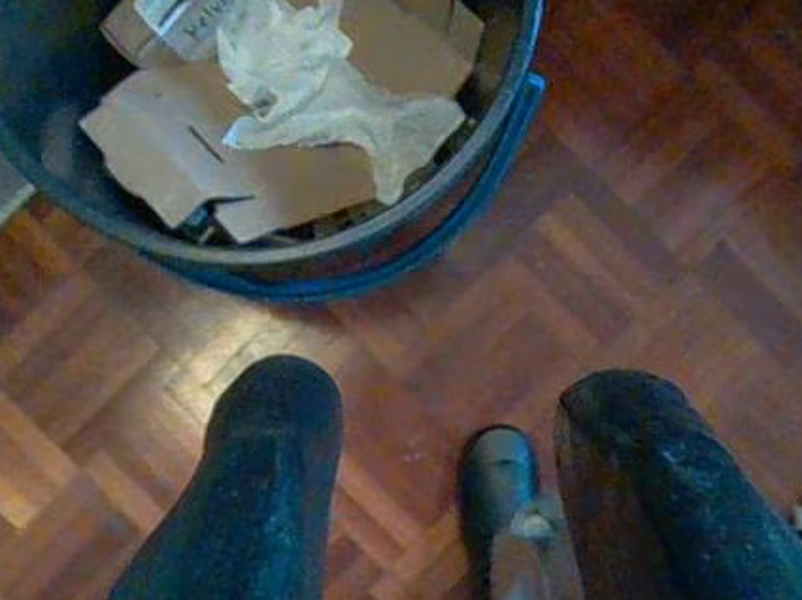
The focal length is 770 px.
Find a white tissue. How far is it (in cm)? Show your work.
Location: (285, 65)
Edges: (230, 21), (405, 182)
Size in the image = √((405 − 230)² + (182 − 21)²) = 238 px
Real size ≈ 14.9 cm
Distance from the camera = focal length × real size ÷ size in the image = 770 × 14.9 ÷ 238 = 48.2 cm
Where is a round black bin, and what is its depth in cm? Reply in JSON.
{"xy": [14, 65], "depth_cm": 40.2}
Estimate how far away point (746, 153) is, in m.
0.658
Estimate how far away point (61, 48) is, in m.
0.438
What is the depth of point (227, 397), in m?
0.090
